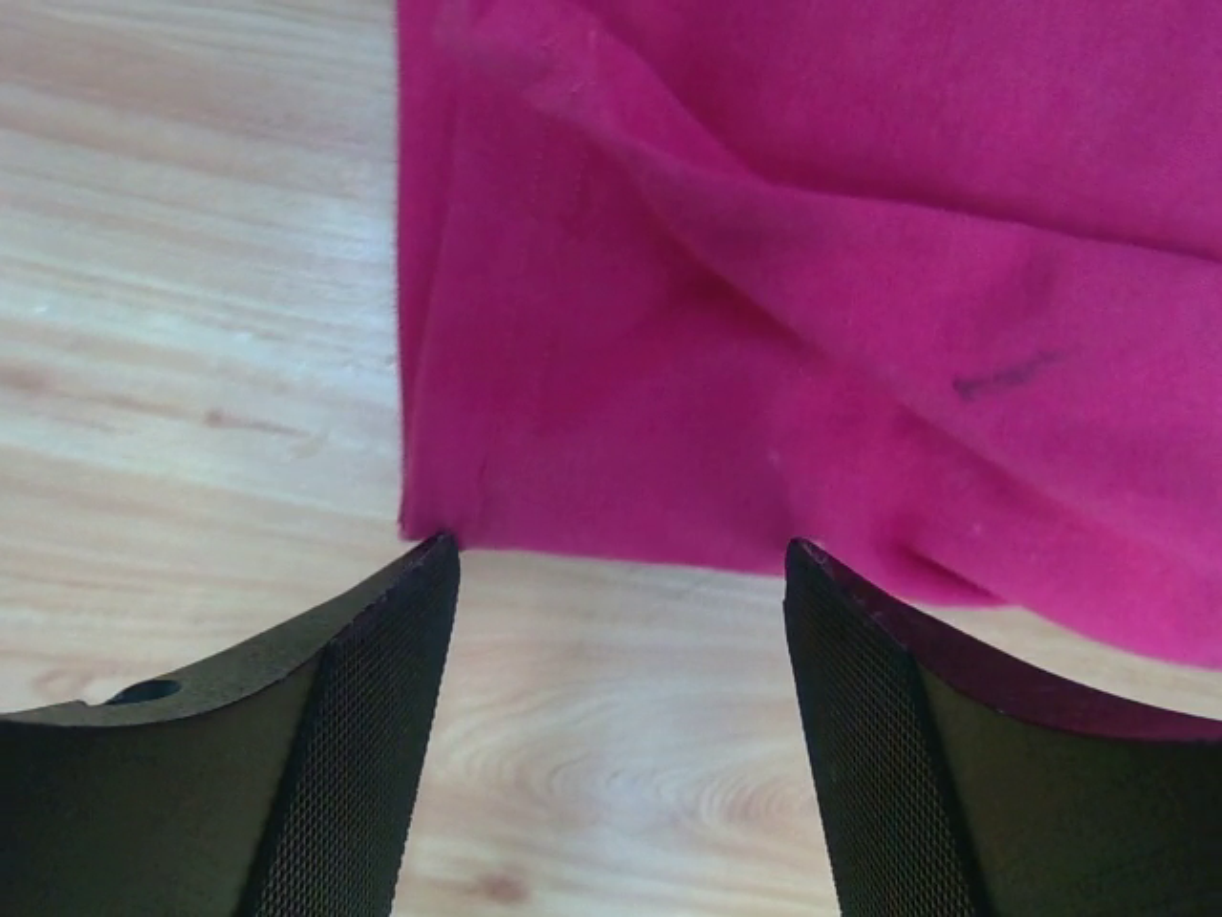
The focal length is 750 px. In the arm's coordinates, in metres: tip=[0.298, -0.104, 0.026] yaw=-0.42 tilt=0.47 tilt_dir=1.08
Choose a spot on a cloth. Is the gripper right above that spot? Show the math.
Cloth: at (854, 276)
Where the gripper would land: (616, 528)
Offset right in the picture ~ 0.044 m
Offset up in the picture ~ 0.055 m
Picture right, in the arm's axes = (cos(yaw), sin(yaw)) = (cos(-0.42), sin(-0.42)) = (0.913, -0.408)
Picture up, in the arm's axes = (-sin(yaw), cos(yaw)) = (0.408, 0.913)
Move = offset right * picture right + offset up * picture up = 0.044 * (0.913, -0.408) + 0.055 * (0.408, 0.913) = (0.063, 0.032) m
Target = tip + move = (0.298, -0.104) + (0.063, 0.032) = (0.361, -0.072) m
Length of the move = sqrt(0.063**2 + 0.032**2) = 0.071 m
Lined up (within 0.02 m)? 0.071 >= 0.02, so no
